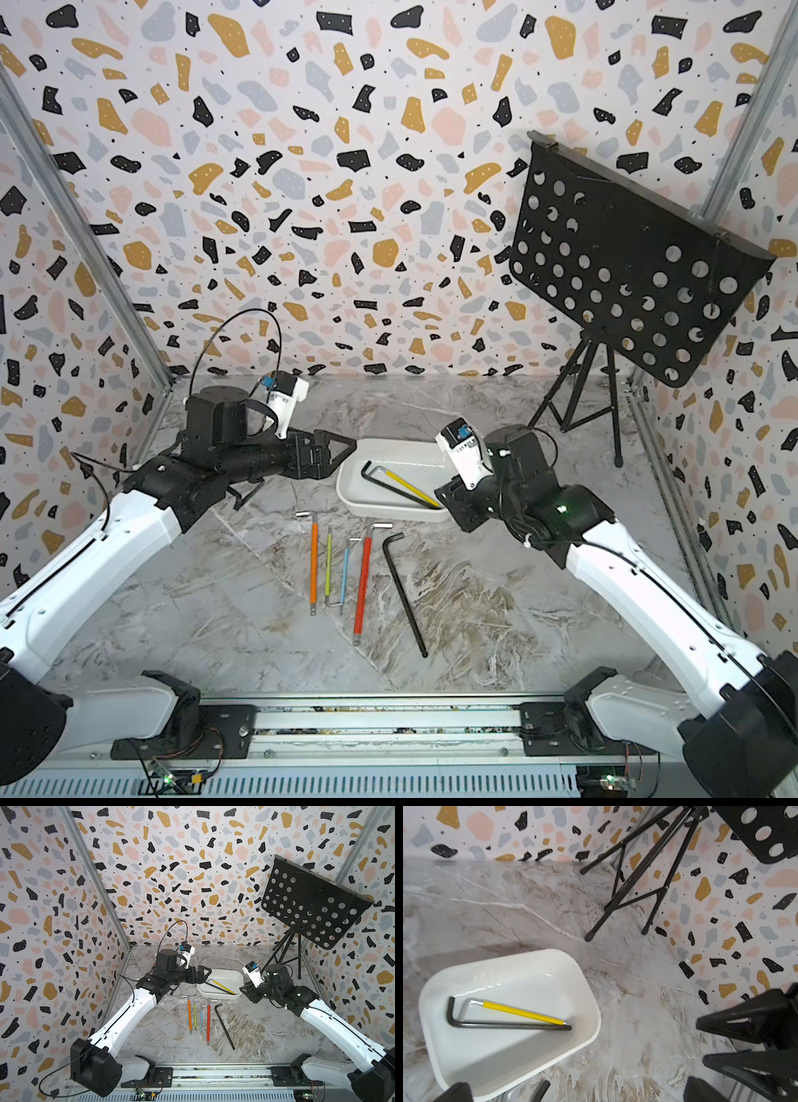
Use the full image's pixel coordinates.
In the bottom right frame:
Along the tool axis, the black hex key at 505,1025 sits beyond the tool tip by 20.8 cm.
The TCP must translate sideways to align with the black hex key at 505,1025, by 11.4 cm to the left.
